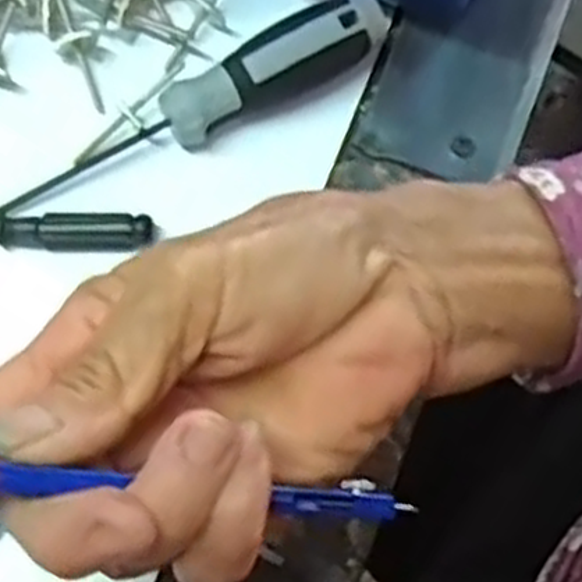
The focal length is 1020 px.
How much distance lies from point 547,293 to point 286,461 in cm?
7.8

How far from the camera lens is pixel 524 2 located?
0.355 m

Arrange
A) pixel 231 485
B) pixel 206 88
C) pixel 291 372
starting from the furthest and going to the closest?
1. pixel 206 88
2. pixel 291 372
3. pixel 231 485

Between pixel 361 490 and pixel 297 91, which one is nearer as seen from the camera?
pixel 361 490

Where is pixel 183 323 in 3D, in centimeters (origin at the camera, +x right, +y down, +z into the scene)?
(-2.3, 0.7, 21.2)

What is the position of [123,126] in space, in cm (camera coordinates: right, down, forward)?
(-5.5, -5.4, 33.3)

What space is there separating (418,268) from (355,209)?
2.0cm

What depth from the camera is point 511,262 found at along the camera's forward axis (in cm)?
24.9

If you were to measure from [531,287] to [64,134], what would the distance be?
0.170m

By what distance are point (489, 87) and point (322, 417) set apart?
0.170 metres

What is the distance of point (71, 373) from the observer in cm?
21.2

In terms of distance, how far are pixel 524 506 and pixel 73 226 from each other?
259 mm

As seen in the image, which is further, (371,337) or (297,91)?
(297,91)

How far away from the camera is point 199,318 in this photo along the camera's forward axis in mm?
212

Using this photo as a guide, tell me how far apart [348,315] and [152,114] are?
0.463 feet

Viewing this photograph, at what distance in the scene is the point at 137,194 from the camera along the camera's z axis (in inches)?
13.24

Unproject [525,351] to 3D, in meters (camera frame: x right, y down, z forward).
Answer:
(0.058, 0.015, 0.254)

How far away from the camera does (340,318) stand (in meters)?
0.223

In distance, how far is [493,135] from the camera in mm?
346

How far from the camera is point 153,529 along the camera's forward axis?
0.192 m

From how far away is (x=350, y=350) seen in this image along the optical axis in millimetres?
227

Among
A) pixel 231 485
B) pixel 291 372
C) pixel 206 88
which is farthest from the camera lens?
pixel 206 88

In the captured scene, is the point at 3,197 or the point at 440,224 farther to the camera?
the point at 3,197
